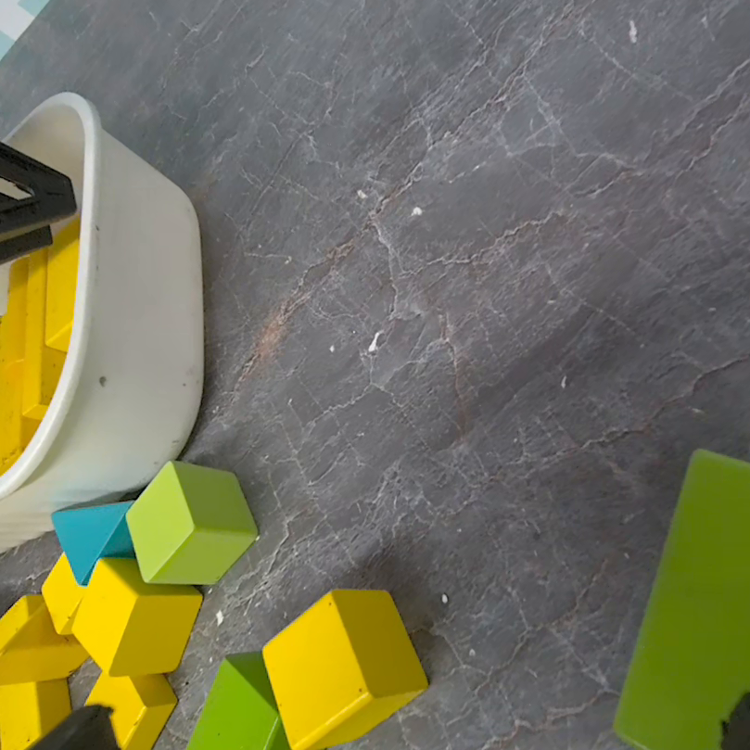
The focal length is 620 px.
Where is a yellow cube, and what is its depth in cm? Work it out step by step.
Pixel: (343, 665)
Edges: (273, 695), (408, 637)
Size in pixels = √((408 − 273)² + (695 − 637)²) = 147 px
Real size ≈ 4.0 cm
Depth = focal length × real size / size in pixels = 620 × 4.0 / 147 = 16.9 cm
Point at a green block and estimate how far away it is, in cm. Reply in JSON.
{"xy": [726, 638], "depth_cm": 12.0}
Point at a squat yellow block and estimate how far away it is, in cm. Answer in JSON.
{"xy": [139, 696], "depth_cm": 22.8}
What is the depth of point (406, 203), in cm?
23.1
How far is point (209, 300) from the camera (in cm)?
28.3
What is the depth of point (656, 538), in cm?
15.8
